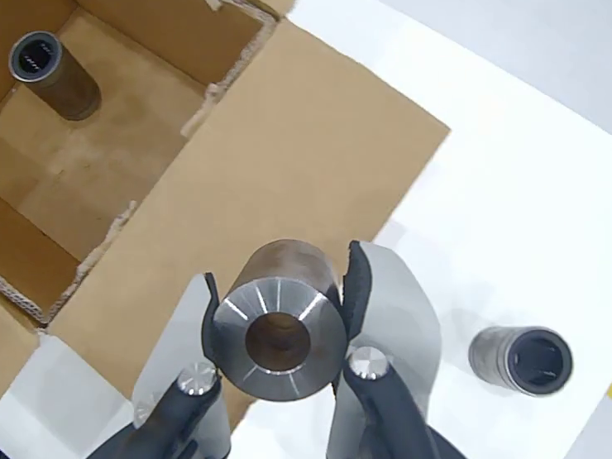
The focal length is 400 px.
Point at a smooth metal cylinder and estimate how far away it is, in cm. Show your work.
Pixel: (39, 61)
Edge pixels: (35, 94), (75, 59)
Span in pixels = √((75 - 35)² + (94 - 59)²) = 53 px
Actual span ≈ 4.8 cm
Distance = focal length · actual span / span in pixels = 400 · 4.8 / 53 = 36.2 cm
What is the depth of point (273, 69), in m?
0.228
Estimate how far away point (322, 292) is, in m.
0.100
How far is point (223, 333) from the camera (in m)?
0.102
